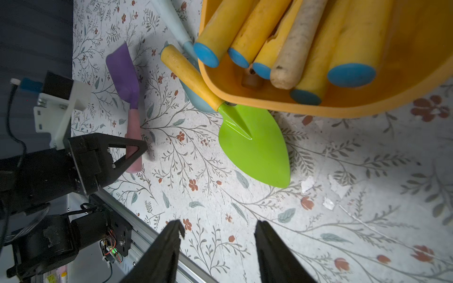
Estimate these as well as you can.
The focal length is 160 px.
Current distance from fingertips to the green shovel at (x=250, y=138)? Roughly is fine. roughly 5 inches
